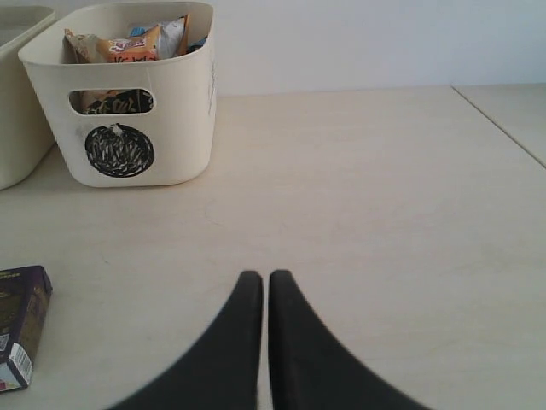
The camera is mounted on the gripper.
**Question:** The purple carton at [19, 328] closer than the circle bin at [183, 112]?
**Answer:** Yes.

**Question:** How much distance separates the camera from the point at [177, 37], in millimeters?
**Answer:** I'd estimate 507 millimeters.

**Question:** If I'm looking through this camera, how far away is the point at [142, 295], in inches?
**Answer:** Somewhere near 13.3 inches.

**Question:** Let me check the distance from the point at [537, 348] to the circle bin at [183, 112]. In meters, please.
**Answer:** About 0.351 meters apart.

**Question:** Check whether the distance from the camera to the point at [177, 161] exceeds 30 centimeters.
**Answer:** Yes.

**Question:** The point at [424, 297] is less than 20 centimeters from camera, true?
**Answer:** No.

